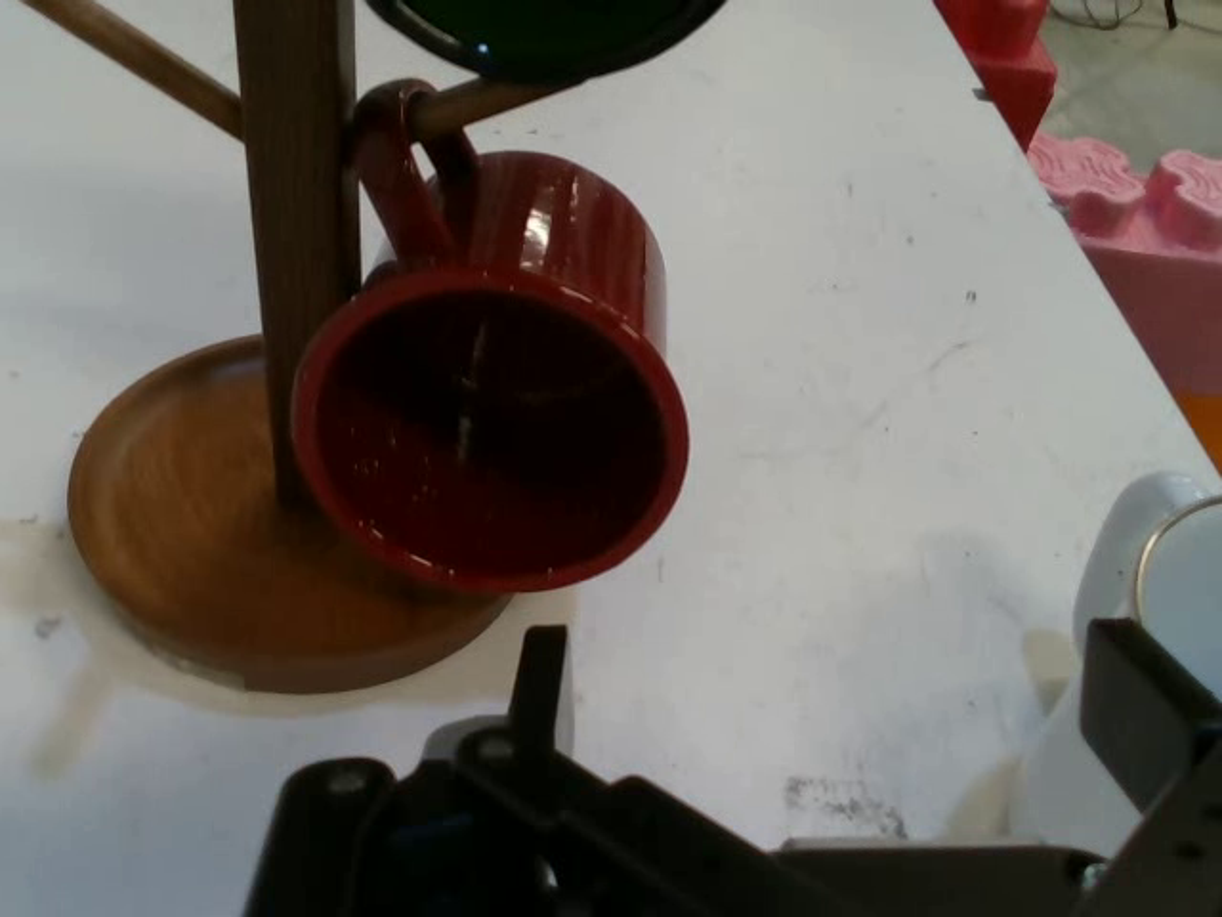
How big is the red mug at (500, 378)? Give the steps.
Actual span ~ 12.4 cm
Opposite edges: (454, 587), (550, 158)
Span in the image = sqrt((550 - 454)**2 + (587 - 158)**2) = 440 px
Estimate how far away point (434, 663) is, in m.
0.346
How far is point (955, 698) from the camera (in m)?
0.361
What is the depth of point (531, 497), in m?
0.348
